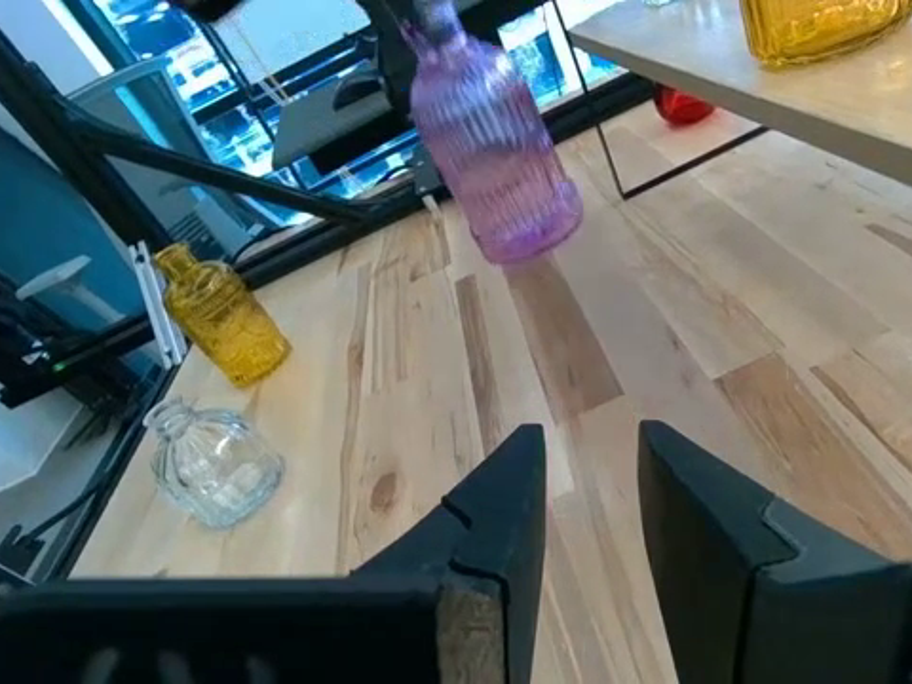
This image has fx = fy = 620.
Question: If crop_x is updated from the ribbed purple vase at <481, 130>'s center x to the amber vase at <211, 304>'s center x, does the crop move toward the right or left?
Answer: left

Question: Tearing strips off a print of this image starting at its top, which of the amber vase at <211, 304> or the ribbed purple vase at <481, 130> is torn away first?
Answer: the ribbed purple vase

Question: Seen through the front of a slide of this image, which side holds the amber vase at <211, 304>, left or right?
Answer: left

